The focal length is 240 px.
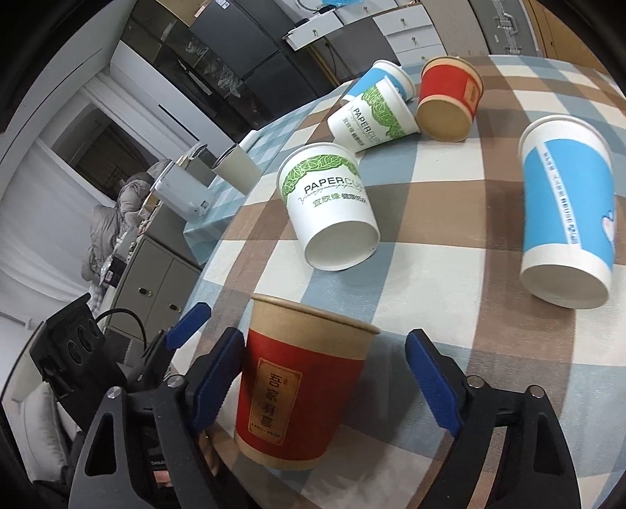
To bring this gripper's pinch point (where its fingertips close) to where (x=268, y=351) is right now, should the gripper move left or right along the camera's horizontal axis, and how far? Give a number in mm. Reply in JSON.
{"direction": "left", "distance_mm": 24}

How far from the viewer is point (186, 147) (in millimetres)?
2496

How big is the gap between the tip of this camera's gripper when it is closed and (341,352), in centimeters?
3.5

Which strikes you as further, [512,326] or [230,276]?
[230,276]

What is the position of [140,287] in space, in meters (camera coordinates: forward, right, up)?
(0.789, -0.765, -0.073)

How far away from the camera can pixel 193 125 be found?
2.222 meters

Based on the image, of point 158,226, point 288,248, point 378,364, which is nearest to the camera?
point 378,364

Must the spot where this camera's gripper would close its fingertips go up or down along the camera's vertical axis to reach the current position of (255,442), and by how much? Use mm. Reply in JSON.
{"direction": "down", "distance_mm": 47}

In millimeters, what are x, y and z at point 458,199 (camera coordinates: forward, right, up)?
(155, 102, 53)

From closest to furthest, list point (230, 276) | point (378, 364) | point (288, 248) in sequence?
1. point (378, 364)
2. point (288, 248)
3. point (230, 276)

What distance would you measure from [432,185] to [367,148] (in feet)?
0.356

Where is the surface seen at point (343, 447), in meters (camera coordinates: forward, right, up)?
(0.116, 0.012, -0.107)

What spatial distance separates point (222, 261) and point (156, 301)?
82.1cm

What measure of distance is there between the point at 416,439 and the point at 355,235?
0.128 m

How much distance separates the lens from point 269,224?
28.0 cm

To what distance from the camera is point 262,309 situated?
100mm

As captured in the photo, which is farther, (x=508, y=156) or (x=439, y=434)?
(x=508, y=156)

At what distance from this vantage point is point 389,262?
16.4 centimetres

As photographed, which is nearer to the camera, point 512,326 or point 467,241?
point 512,326

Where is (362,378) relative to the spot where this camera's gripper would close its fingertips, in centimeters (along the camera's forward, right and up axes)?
(0.6, 2.3, -2.9)

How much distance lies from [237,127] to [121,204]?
5.308 ft

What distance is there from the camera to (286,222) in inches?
10.29

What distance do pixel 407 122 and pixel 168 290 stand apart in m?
1.080

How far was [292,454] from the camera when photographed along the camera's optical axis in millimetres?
89

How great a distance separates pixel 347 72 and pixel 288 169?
7.358ft

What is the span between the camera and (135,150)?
2741 mm

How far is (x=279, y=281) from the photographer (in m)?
0.219
